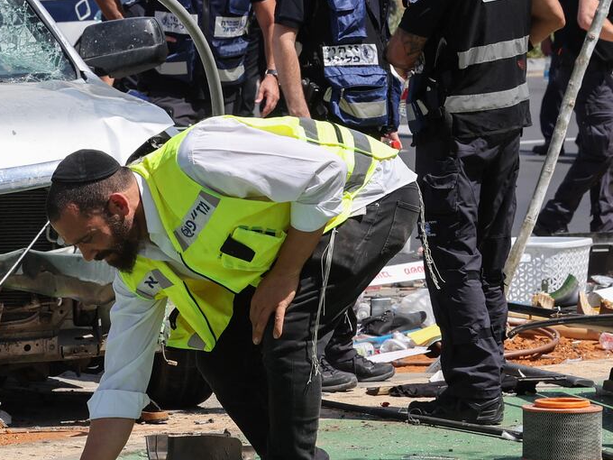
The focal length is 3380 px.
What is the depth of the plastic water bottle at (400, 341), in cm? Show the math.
Edges: (379, 351), (417, 345)
Real size ~ 18.8 cm
Size in pixels = sqrt((417 - 379)**2 + (351 - 345)**2) = 38 px
Depth = focal length * real size / size in pixels = 3380 * 18.8 / 38 = 1672.2 cm
